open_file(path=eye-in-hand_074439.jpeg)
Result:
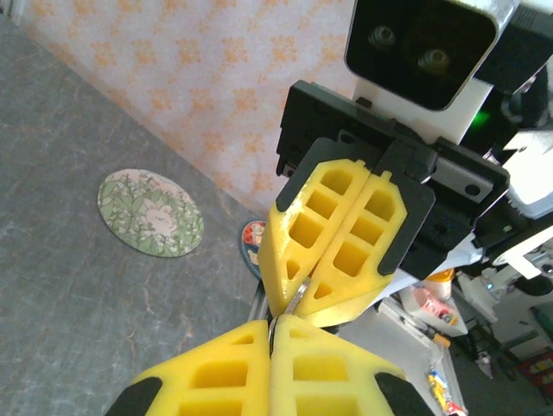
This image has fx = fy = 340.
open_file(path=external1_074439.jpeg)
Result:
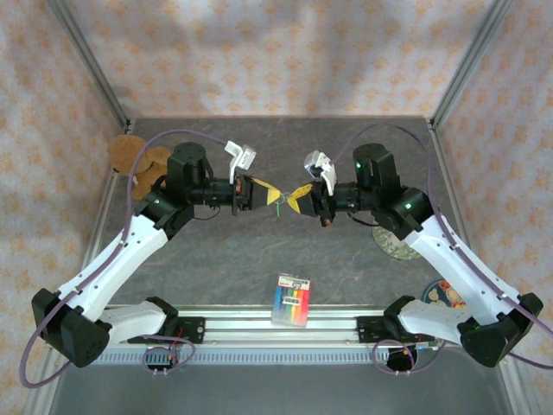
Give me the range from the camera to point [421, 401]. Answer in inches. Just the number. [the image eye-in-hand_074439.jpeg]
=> 2.2
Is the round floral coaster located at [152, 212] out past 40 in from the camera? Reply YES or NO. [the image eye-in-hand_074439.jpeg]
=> NO
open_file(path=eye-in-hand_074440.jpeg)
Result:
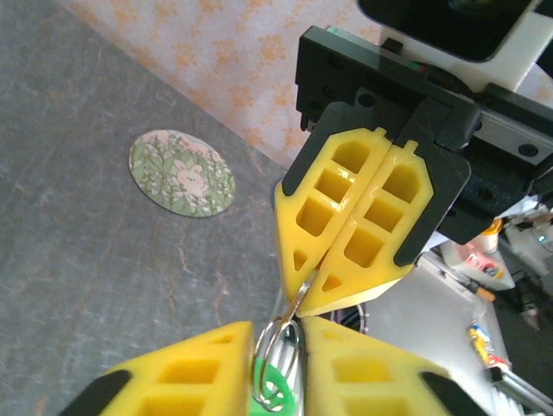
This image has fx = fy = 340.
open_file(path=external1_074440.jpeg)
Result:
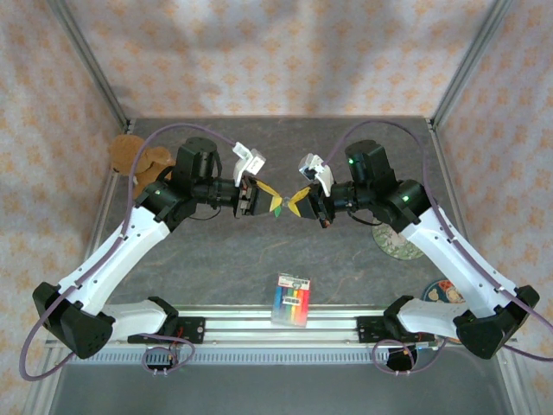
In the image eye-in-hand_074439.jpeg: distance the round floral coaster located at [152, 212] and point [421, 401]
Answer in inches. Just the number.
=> 21.5
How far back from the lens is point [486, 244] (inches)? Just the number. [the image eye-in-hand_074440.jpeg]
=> 34.6
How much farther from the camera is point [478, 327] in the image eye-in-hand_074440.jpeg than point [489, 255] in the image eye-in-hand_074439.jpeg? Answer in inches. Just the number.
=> 14.5
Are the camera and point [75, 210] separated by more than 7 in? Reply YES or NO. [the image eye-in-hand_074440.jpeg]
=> YES
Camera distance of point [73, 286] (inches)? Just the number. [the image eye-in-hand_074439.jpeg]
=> 15.9
